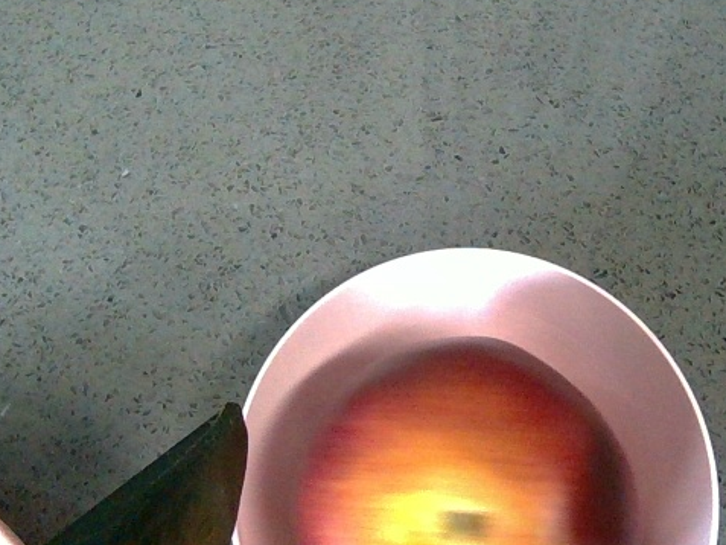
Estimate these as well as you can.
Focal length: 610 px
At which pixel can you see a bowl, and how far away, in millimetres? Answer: [644, 370], 158 mm
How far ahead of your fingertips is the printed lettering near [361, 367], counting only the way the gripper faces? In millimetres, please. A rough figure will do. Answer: Printed lettering not visible.
